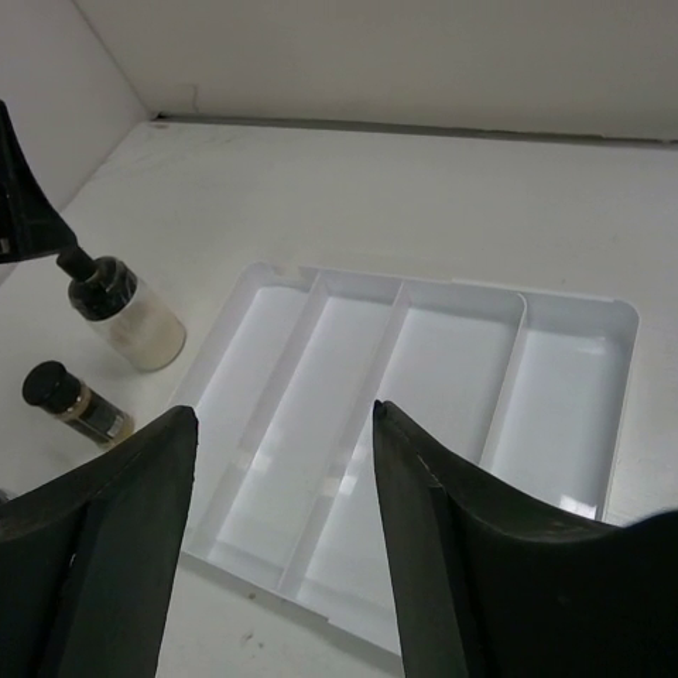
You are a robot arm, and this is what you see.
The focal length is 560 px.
> Does the end effector need a leftward or rightward shift to align with the bottle located at 113,300?
[A] left
[B] right
[A]
> Are the gripper fingertips closer than 20 cm to the white divided tray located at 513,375?
[A] No
[B] Yes
[A]
> Still short of the bottle located at 113,300 after the jaws advance 18 cm straight ahead?
[A] Yes
[B] No
[A]
